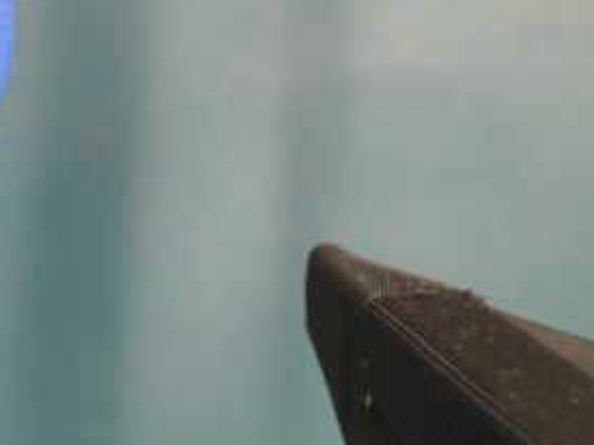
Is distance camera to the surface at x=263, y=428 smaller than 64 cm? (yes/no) yes
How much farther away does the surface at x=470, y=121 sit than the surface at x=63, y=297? ~6.4 cm
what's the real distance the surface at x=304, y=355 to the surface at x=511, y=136 ~10.9 cm
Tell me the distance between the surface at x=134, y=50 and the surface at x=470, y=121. ~11.1 cm
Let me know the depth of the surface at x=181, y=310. ~39.6 cm
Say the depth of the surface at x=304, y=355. ~39.9 cm
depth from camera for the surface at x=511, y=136 ~45.4 cm
